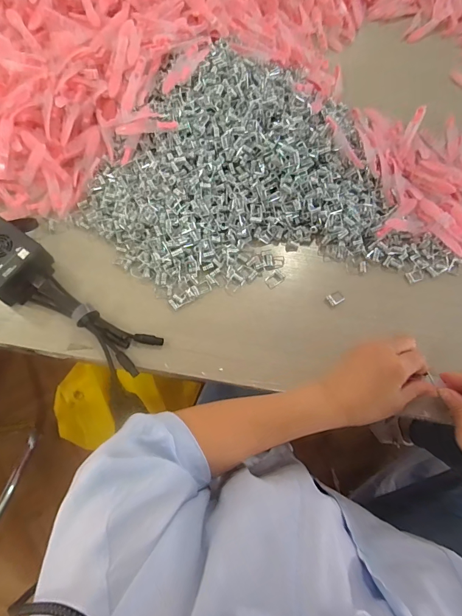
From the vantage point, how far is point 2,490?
0.999 metres

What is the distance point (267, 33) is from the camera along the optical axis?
530mm

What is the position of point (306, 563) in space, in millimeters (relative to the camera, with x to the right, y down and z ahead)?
(45, 153, 222)

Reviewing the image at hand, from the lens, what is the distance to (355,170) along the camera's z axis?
47.0 centimetres

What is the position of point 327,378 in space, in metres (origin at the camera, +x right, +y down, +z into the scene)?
(0.095, 0.069, 0.367)

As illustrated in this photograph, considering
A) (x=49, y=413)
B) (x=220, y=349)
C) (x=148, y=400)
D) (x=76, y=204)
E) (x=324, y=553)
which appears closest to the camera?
(x=324, y=553)

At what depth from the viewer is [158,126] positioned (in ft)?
1.475

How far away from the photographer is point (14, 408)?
1.034 m

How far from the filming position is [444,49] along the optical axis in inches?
22.85

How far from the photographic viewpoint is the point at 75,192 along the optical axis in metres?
0.467

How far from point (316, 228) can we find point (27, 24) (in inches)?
18.22

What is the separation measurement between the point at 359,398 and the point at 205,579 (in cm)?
20.9

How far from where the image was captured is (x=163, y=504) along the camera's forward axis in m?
0.257

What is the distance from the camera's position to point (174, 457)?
1.006 ft

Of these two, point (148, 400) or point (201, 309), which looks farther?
point (148, 400)

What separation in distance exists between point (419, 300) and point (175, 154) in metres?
0.344

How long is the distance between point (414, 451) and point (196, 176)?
0.740 m

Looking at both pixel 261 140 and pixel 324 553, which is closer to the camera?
pixel 324 553

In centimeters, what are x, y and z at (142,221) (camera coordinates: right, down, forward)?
(-10.8, -10.6, 44.5)

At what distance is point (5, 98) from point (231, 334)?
0.403 m

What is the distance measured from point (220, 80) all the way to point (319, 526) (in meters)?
0.499

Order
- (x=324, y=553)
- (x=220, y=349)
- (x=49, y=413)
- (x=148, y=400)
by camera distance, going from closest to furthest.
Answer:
(x=324, y=553) < (x=220, y=349) < (x=148, y=400) < (x=49, y=413)

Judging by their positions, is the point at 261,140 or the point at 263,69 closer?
the point at 261,140
